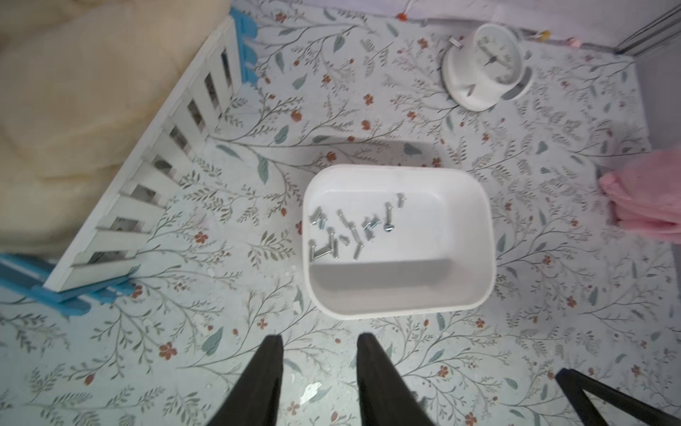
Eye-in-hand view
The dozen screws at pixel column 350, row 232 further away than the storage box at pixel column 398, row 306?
yes

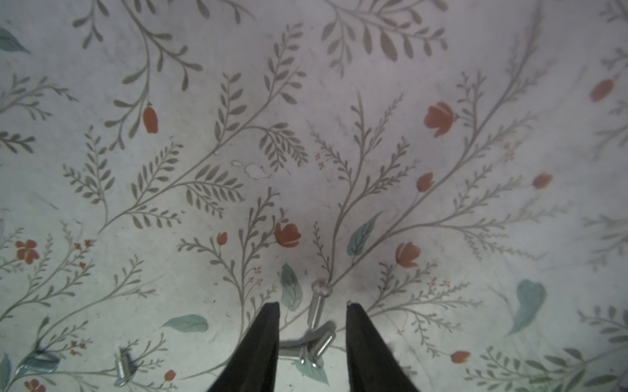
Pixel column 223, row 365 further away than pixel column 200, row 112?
yes

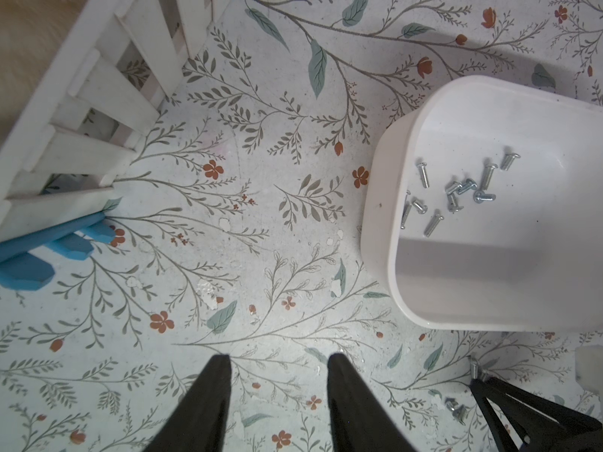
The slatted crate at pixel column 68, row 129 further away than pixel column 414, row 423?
no

